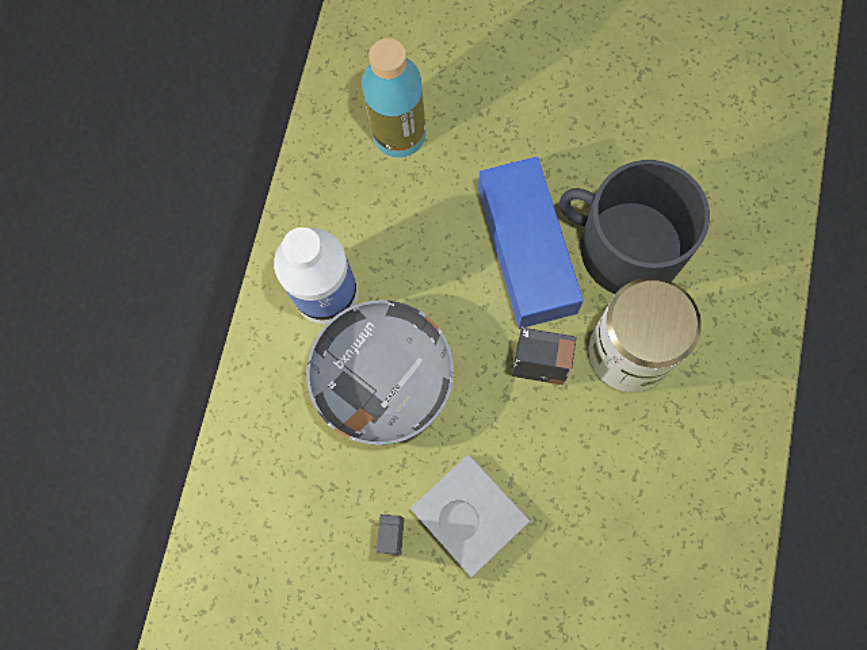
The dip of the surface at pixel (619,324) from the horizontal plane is 2 degrees.
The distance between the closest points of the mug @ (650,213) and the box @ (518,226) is 0.5 cm.
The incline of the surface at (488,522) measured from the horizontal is 0 degrees.
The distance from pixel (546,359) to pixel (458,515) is 15.5 cm.
